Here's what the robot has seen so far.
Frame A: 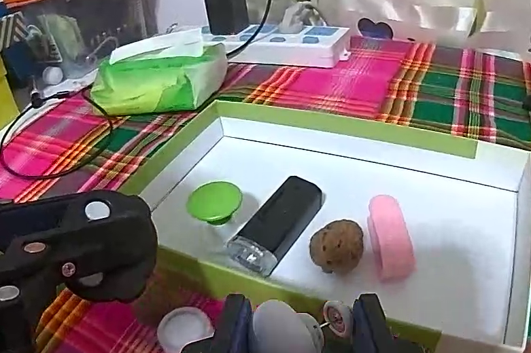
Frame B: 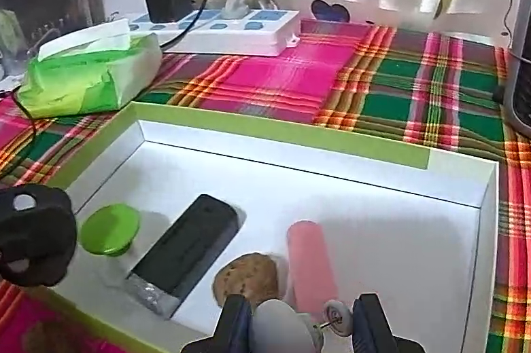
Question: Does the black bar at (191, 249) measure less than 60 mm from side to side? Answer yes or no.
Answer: Yes.

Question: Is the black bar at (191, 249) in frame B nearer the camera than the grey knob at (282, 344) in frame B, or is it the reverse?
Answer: grey knob

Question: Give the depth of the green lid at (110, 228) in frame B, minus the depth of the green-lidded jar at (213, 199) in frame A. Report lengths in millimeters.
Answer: -49

